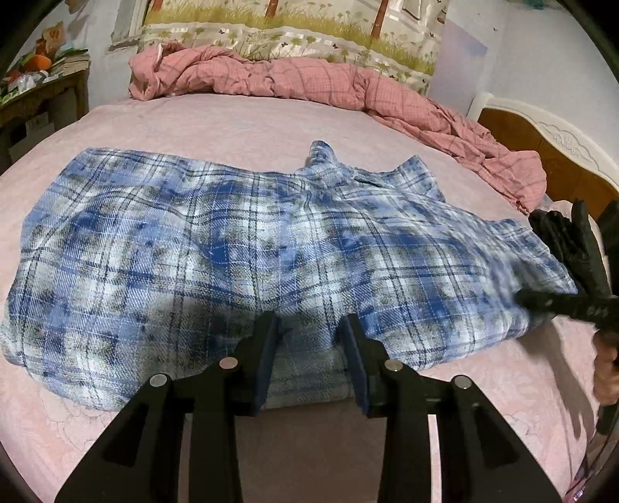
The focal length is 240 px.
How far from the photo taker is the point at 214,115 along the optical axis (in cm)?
41.7

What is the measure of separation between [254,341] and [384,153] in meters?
0.467

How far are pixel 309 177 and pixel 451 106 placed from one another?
1516 millimetres

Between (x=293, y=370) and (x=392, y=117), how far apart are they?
920 mm

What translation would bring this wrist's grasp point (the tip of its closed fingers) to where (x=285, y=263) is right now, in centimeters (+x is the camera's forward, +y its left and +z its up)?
(0.3, 1.2, 3.2)

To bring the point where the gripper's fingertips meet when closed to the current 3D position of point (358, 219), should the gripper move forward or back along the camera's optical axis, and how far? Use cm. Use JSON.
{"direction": "forward", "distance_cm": 3.5}

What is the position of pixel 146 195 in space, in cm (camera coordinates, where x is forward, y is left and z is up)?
(12.3, 10.3, 4.0)

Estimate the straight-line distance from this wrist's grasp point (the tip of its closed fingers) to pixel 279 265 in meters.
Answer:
0.034

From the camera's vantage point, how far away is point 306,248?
0.142 metres

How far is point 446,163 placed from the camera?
1.863 feet

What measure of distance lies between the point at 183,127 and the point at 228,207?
32.9 centimetres

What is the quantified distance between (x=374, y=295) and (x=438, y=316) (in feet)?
0.148

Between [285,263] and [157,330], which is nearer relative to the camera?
[157,330]

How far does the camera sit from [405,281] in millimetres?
135

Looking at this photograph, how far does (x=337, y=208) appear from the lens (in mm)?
172

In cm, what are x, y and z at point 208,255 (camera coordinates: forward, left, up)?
(11.9, 5.3, 0.1)

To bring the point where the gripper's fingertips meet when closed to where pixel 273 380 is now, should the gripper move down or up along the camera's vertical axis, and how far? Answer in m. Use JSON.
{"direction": "down", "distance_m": 0.022}

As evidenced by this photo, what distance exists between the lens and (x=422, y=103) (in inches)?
27.28

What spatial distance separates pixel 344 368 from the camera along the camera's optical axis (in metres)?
0.108

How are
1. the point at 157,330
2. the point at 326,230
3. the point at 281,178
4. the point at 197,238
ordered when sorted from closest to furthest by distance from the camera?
the point at 157,330, the point at 197,238, the point at 326,230, the point at 281,178

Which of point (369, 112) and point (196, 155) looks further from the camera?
point (369, 112)

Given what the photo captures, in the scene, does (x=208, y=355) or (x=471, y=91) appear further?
(x=471, y=91)

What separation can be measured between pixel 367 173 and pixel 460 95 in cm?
147.3

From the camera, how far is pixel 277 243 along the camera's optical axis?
0.459 feet

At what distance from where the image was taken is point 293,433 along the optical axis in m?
0.089

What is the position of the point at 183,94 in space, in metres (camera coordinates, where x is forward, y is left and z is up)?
(0.608, 0.439, 0.582)

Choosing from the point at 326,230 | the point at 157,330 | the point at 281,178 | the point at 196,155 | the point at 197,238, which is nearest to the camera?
the point at 157,330
